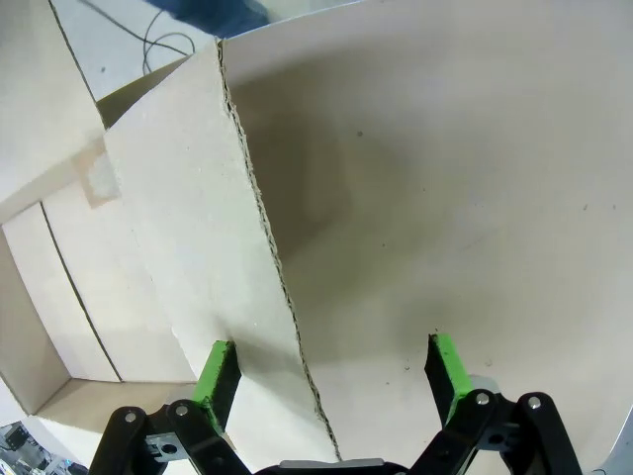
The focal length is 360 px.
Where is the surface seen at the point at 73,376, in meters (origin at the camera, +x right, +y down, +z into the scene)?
(-0.334, 0.180, 0.410)

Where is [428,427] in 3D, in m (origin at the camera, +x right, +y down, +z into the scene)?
(0.116, 0.176, 0.312)

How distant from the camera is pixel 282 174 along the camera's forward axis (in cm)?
27.1

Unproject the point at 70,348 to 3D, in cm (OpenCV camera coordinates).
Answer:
(-31.3, 13.0, 38.5)

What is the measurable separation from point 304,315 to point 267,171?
0.409ft

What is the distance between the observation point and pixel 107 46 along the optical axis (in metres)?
1.24

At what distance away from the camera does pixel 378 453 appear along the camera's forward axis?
34.4 cm

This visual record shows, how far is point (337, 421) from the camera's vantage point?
1.105ft

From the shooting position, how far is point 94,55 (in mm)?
1280

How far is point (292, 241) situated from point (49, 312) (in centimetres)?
33.8

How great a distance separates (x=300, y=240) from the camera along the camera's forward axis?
28.5 cm

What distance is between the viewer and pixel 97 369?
1.263ft

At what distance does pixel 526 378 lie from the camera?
0.874 ft

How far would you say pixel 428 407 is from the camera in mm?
302
